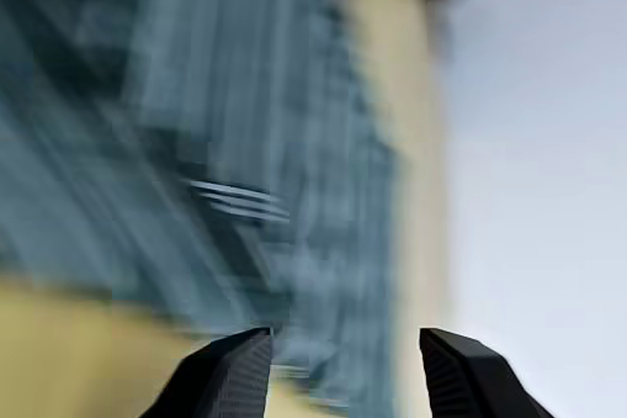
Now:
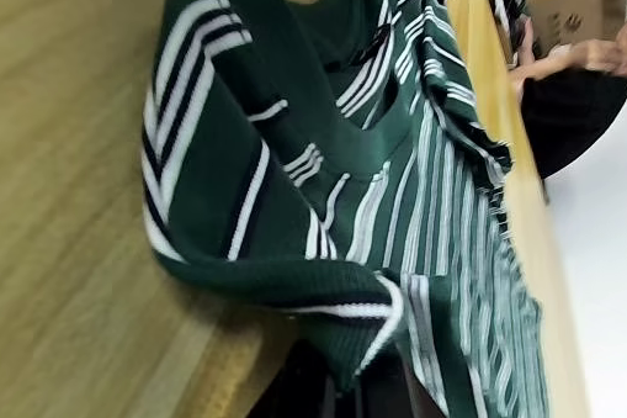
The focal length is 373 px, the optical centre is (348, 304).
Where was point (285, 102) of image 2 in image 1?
out of view
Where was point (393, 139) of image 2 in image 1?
out of view
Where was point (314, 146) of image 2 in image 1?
out of view
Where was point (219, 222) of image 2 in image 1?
moved
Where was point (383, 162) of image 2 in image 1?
out of view
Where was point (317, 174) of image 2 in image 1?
out of view
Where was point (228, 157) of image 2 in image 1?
out of view
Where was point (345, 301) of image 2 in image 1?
moved
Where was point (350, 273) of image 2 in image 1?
moved
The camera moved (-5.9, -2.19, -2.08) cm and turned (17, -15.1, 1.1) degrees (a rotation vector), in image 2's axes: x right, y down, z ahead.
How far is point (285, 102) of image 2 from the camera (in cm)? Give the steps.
Match in image 1: out of view, so can't triangulate
Depth by eye ~ 11.1 cm
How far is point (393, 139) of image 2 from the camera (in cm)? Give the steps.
Match in image 1: out of view, so can't triangulate
Depth by eye ~ 18.4 cm
